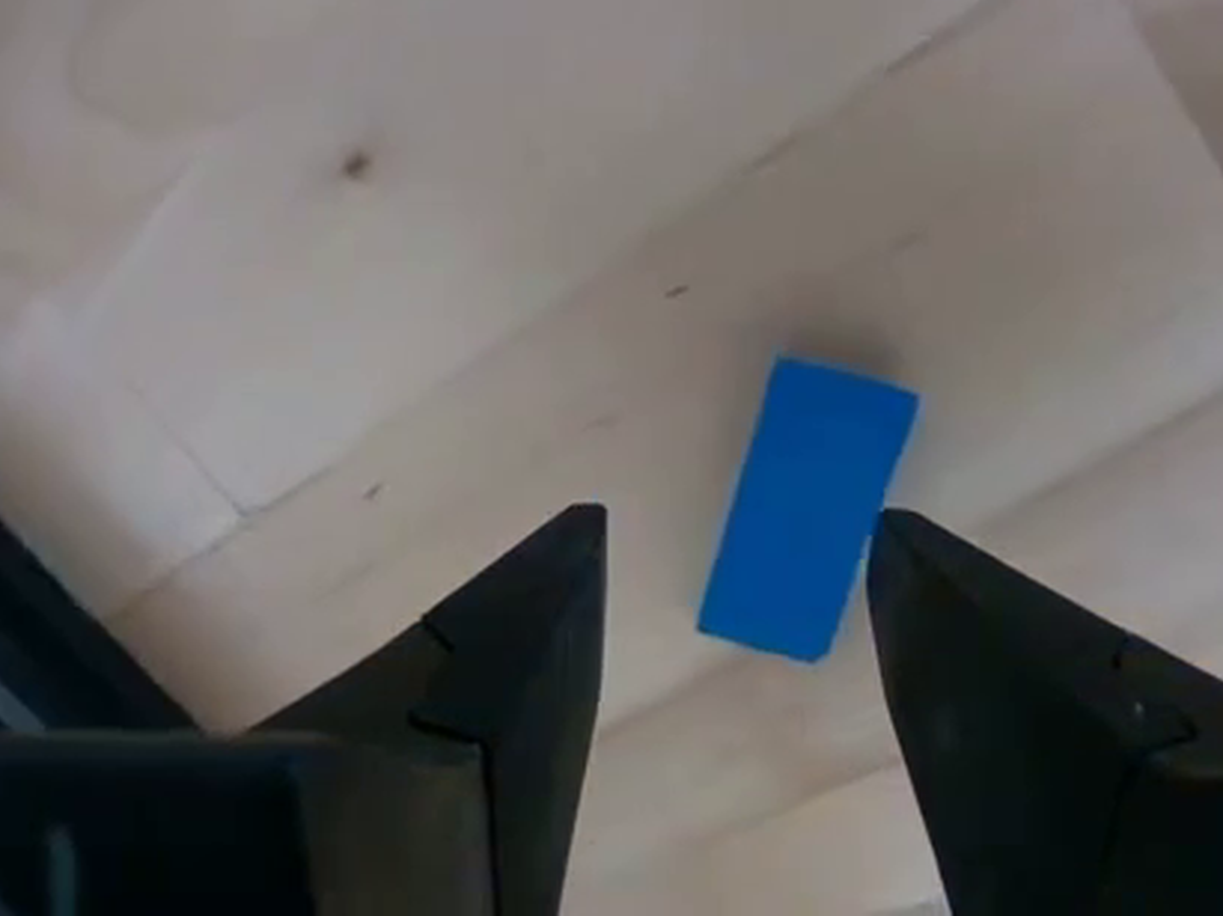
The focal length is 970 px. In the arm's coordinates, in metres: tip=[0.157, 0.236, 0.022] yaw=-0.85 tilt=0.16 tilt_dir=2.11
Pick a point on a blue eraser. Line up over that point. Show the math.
Blue eraser: pixel (834, 420)
Spot straight below the gripper: (754, 478)
Error right in the image ≈ 0.011 m
Error up in the image ≈ 0.009 m
Image right, in the arm's axes = (cos(yaw), sin(yaw)) = (cos(-0.85), sin(-0.85)) = (0.660, -0.751)
Image up, in the arm's axes = (-sin(yaw), cos(yaw)) = (0.751, 0.660)
Move = error right * image right + error up * image up = 0.011 * (0.660, -0.751) + 0.009 * (0.751, 0.660) = (0.014, -0.002) m
Goal = tip + move = (0.157, 0.236) + (0.014, -0.002) = (0.171, 0.234) m
Length of the move = sqrt(0.014^2 + (-0.002)^2) = 0.014 m
Lined up before the move (within 0.02 m)? 0.014 < 0.02, so yes
